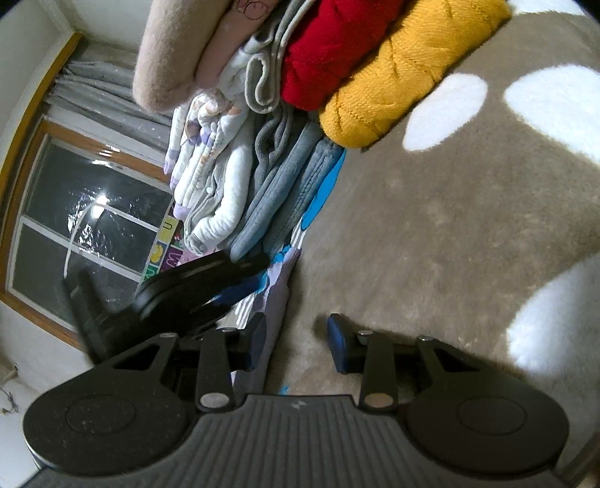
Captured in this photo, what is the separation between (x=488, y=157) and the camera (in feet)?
0.31

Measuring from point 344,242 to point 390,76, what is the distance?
118 millimetres

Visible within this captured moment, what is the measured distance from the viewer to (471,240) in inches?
3.54

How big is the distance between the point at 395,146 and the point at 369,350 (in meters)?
0.14

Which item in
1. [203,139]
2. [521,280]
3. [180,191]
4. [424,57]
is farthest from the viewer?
[180,191]

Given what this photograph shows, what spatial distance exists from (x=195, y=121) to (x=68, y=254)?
6.594 feet

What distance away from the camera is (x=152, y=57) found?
0.14m

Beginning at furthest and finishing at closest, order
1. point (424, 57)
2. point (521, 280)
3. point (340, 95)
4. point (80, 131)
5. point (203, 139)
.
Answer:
point (80, 131)
point (203, 139)
point (340, 95)
point (424, 57)
point (521, 280)

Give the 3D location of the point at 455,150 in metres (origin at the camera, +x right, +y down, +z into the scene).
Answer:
(0.078, -0.051, 0.115)

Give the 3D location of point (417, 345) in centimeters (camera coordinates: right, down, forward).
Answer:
(3.8, 2.9, 8.0)

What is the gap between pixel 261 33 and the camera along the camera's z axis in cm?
15.0

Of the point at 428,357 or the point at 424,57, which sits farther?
the point at 424,57

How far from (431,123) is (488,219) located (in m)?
0.09

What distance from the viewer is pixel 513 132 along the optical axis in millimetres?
82

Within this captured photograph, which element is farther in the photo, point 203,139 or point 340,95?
point 203,139

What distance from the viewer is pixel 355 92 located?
0.560 ft

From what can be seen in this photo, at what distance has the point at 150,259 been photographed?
1670 millimetres

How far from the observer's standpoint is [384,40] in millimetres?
141

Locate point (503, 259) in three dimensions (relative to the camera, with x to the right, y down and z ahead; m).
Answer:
(0.069, 0.002, 0.075)

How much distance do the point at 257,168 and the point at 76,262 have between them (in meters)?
2.01

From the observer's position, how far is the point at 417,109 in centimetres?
16.1

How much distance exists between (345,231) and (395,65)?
0.392ft

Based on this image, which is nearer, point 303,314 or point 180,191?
point 303,314
